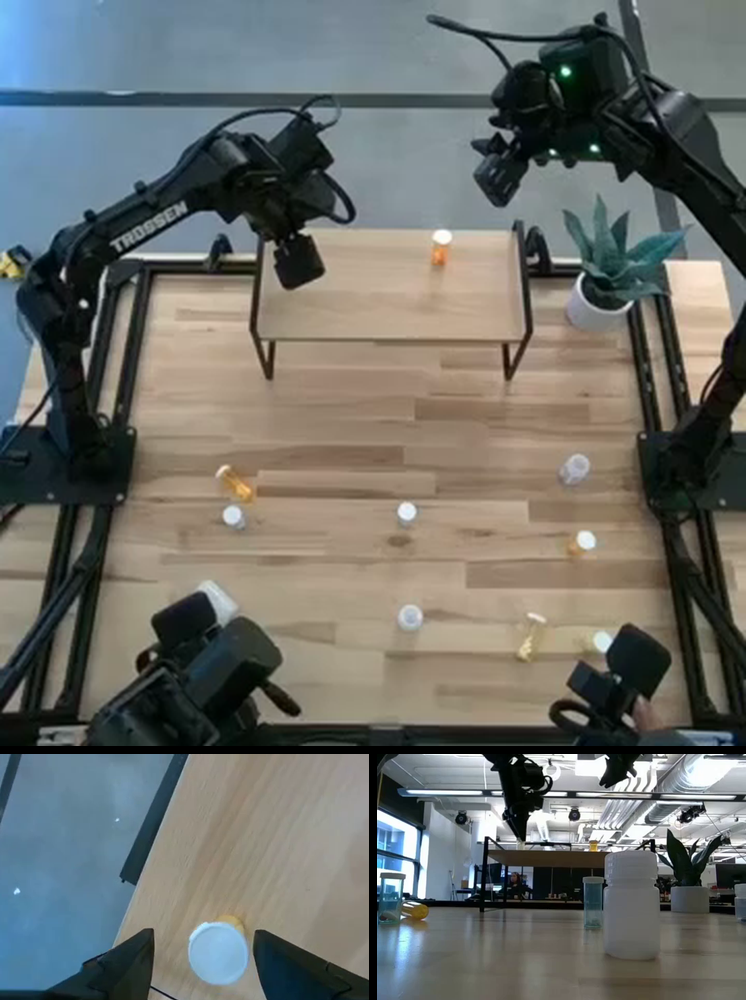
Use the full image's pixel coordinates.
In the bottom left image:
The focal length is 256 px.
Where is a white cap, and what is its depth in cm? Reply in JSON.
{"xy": [217, 953], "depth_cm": 11.0}
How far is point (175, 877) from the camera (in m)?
0.175
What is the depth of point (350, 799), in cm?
14.9
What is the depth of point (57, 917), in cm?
92.4
